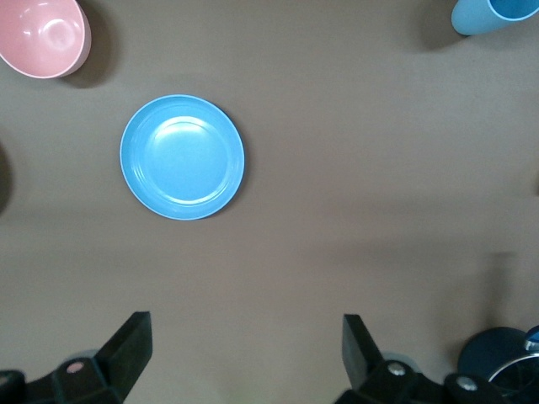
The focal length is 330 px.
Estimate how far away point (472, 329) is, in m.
0.599
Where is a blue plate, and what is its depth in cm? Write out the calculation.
Pixel: (182, 157)
Endpoints: (182, 95), (182, 220)
Apparent size = 220 − 95 = 125 px
Physical size ≈ 20.0 cm
Distance = focal length × physical size / apparent size = 330 × 20.0 / 125 = 52.8 cm
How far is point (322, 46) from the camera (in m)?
0.502
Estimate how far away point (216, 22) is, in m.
0.497
